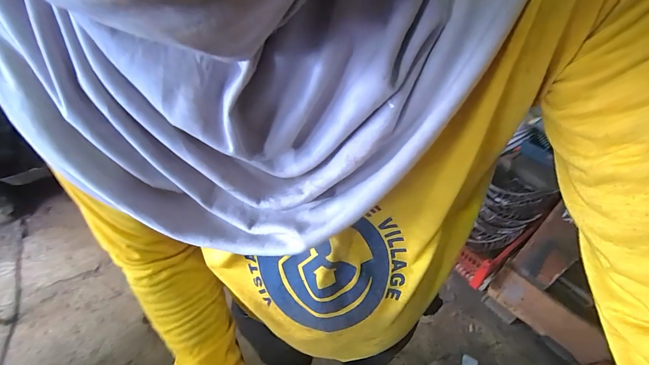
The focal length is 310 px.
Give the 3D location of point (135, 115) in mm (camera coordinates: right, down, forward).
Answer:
(-107, -38, 173)

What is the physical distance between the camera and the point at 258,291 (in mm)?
318

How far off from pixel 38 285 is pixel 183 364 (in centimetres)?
145.6

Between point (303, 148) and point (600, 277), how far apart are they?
19.3cm

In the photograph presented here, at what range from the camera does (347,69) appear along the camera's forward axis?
16.6 centimetres

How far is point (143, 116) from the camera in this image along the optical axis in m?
0.174

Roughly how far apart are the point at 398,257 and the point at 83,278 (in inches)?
62.76

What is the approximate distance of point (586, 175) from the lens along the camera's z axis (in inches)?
6.48

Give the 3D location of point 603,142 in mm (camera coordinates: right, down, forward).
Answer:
(132, -19, 153)

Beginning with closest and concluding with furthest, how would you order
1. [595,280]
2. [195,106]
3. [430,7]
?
1. [430,7]
2. [195,106]
3. [595,280]

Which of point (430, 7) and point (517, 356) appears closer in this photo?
point (430, 7)

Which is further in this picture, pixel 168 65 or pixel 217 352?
pixel 217 352

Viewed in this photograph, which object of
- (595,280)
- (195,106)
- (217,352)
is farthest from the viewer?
(217,352)

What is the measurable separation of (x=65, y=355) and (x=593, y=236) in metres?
1.586

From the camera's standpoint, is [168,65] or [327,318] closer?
[168,65]

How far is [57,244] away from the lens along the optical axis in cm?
149.5

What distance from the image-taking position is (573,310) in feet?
3.379

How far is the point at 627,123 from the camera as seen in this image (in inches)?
5.68

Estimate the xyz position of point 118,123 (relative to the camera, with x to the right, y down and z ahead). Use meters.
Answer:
(-0.121, -0.034, 0.178)

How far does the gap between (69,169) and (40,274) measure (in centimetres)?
166.8

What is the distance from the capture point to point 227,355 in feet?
1.238

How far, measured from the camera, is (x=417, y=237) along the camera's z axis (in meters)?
0.249

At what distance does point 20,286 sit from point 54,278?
0.112 metres
